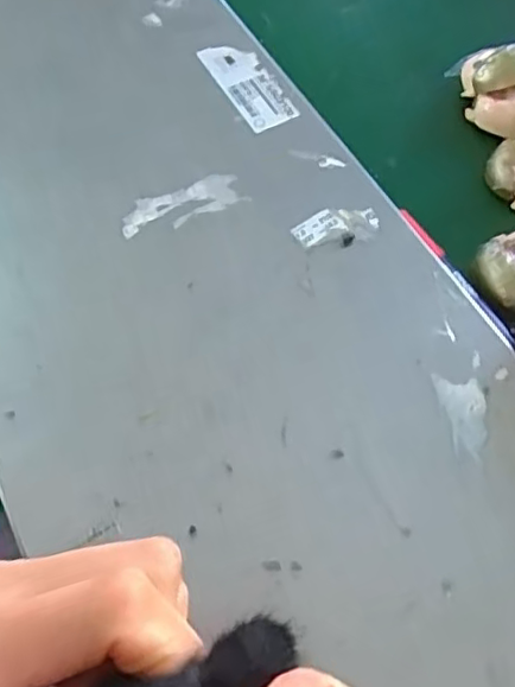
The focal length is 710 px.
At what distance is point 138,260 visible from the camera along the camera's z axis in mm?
378

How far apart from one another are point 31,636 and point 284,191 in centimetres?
27.0

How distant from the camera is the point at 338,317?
0.357 metres

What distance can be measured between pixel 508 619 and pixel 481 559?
24 mm

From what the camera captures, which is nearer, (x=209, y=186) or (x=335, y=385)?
(x=335, y=385)

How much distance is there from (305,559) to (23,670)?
5.92 inches

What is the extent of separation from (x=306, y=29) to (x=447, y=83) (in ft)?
0.373

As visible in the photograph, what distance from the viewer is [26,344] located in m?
0.358

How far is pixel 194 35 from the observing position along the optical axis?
0.453 m

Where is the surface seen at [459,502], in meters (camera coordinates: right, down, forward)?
(0.089, 0.068, 0.321)

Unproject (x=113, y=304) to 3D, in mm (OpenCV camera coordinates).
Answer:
(-74, -21, 367)

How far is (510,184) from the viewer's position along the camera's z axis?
1.356 feet

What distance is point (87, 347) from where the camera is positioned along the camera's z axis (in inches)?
14.00

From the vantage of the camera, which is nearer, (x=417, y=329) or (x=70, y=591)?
(x=70, y=591)

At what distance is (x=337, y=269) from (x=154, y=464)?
0.135 m

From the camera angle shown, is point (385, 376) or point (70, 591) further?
point (385, 376)

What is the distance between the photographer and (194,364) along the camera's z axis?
348 millimetres

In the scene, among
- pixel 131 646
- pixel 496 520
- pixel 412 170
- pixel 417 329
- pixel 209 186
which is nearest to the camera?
pixel 131 646

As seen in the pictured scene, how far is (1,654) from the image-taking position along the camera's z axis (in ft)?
0.605

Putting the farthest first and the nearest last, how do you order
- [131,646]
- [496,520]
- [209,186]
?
[209,186]
[496,520]
[131,646]

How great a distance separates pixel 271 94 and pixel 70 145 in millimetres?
126

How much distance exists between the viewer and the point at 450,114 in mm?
451

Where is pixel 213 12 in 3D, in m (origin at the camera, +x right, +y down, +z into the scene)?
(-0.030, -0.223, 0.458)
